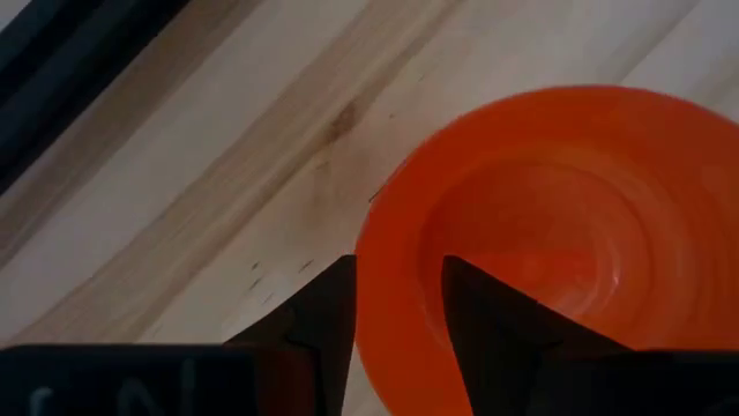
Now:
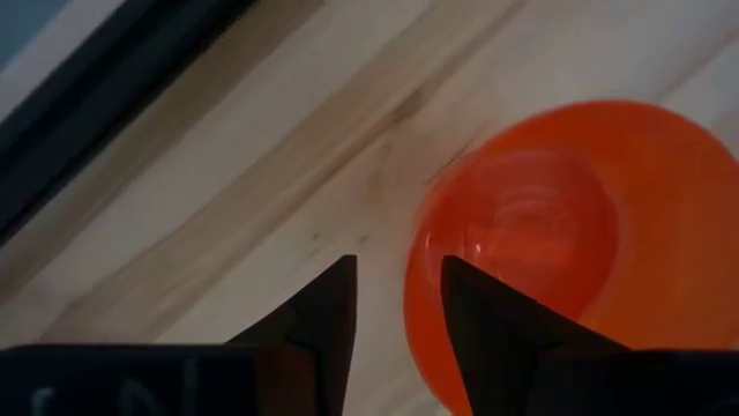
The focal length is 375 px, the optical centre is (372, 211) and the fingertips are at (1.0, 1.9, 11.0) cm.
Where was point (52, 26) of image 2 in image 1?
out of view
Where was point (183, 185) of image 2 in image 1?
[108, 218]
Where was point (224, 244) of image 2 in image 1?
[157, 280]
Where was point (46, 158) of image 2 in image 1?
out of view
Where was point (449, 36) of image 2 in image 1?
[381, 45]
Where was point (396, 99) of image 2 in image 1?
[330, 115]
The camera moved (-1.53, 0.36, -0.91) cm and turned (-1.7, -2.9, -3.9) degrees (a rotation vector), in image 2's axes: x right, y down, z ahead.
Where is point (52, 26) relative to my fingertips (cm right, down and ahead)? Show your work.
Same point in image 1: out of view, so can't triangulate
Depth ≈ 12.5 cm
Right of the camera ≈ -10.8 cm
Down from the camera ≈ -6.3 cm
From the fingertips = (right, down, depth) − fingertips = (-10.8, -6.3, 12.5) − (1.0, 1.9, 11.0) = (-11.8, -8.2, 1.5) cm
Between the fingers? no
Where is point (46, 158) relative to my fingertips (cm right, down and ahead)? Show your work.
Same point in image 1: out of view, so can't triangulate
Depth ≈ 13.1 cm
Right of the camera = (x − centre x) × depth ÷ focal length = (46 − 372) × 13.1 ÷ 375 = -11.4 cm
Down from the camera = (y − centre y) × depth ÷ focal length = (158 − 211) × 13.1 ÷ 375 = -1.9 cm
From the fingertips = (right, down, depth) − fingertips = (-11.4, -1.9, 13.1) − (1.0, 1.9, 11.0) = (-12.4, -3.8, 2.1) cm
Between the fingers? no
